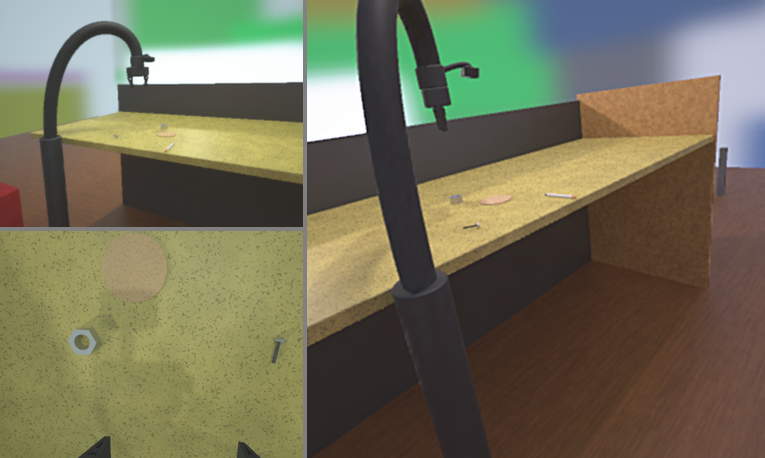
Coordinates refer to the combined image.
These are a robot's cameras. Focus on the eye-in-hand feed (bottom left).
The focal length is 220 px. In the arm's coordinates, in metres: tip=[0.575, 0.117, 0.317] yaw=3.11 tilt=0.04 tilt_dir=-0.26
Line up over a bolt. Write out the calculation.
Bolt: pixel (277, 348)
Where the gripper would land: (182, 348)
Offset right in the picture: about 0.142 m
Offset up in the picture: about 0.009 m
Picture right, in the arm's axes = (cos(yaw), sin(yaw)) = (cos(3.11), sin(3.11)) = (-1.000, 0.032)
Picture up, in the arm's axes = (-sin(yaw), cos(yaw)) = (-0.032, -1.000)
Move = offset right * picture right + offset up * picture up = 0.142 * (-1.000, 0.032) + 0.009 * (-0.032, -1.000) = (-0.142, -0.004) m
Target = tip + move = (0.575, 0.117) + (-0.142, -0.004) = (0.433, 0.113) m
Length of the move = sqrt((-0.142)^2 + (-0.004)^2) = 0.142 m
Lined up before the move (within 0.02 m)? 0.142 >= 0.02, so no
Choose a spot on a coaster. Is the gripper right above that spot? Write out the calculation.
Coaster: pixel (134, 267)
Where the gripper would land: (182, 348)
Offset right in the picture: about -0.074 m
Offset up in the picture: about 0.121 m
Picture right, in the arm's axes = (cos(yaw), sin(yaw)) = (cos(3.11), sin(3.11)) = (-1.000, 0.032)
Picture up, in the arm's axes = (-sin(yaw), cos(yaw)) = (-0.032, -1.000)
Move = offset right * picture right + offset up * picture up = -0.074 * (-1.000, 0.032) + 0.121 * (-0.032, -1.000) = (0.070, -0.123) m
Target = tip + move = (0.575, 0.117) + (0.070, -0.123) = (0.645, -0.006) m
Length of the move = sqrt(0.070^2 + (-0.123)^2) = 0.142 m
Lined up (within 0.02 m)? 0.142 >= 0.02, so no
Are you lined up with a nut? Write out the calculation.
Nut: pixel (78, 344)
Where the gripper would land: (182, 348)
Offset right in the picture: about -0.162 m
Offset up in the picture: about 0.002 m
Picture right, in the arm's axes = (cos(yaw), sin(yaw)) = (cos(3.11), sin(3.11)) = (-1.000, 0.032)
Picture up, in the arm's axes = (-sin(yaw), cos(yaw)) = (-0.032, -1.000)
Move = offset right * picture right + offset up * picture up = -0.162 * (-1.000, 0.032) + 0.002 * (-0.032, -1.000) = (0.162, -0.007) m
Target = tip + move = (0.575, 0.117) + (0.162, -0.007) = (0.737, 0.110) m
Length of the move = sqrt(0.162^2 + (-0.007)^2) = 0.162 m
Lined up (within 0.02 m)? 0.162 >= 0.02, so no
